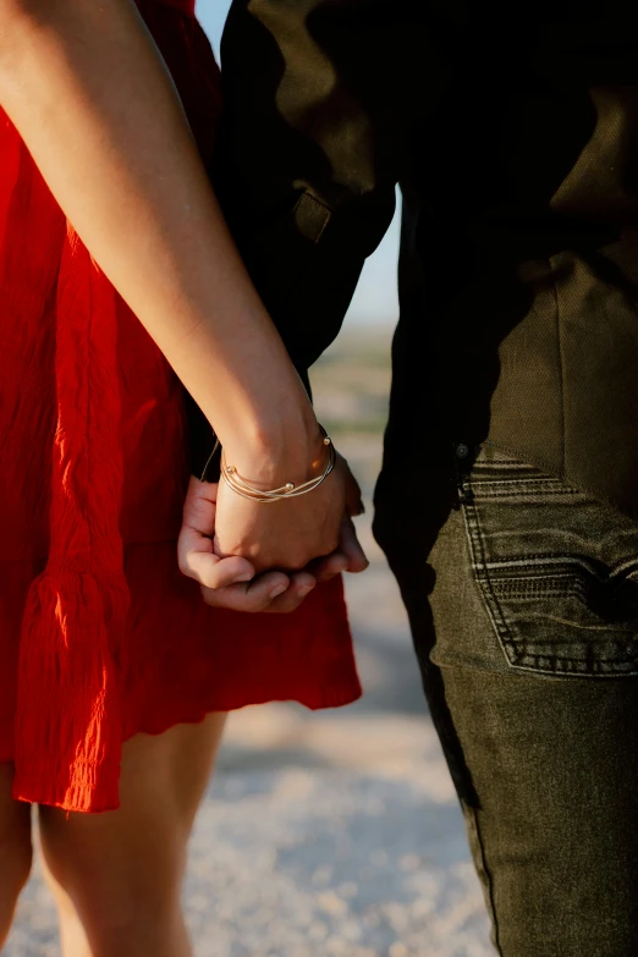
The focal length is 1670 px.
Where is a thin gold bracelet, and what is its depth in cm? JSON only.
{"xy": [282, 489], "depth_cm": 93.5}
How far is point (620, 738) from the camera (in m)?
0.909
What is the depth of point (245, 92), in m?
0.912
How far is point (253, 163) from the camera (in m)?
0.915
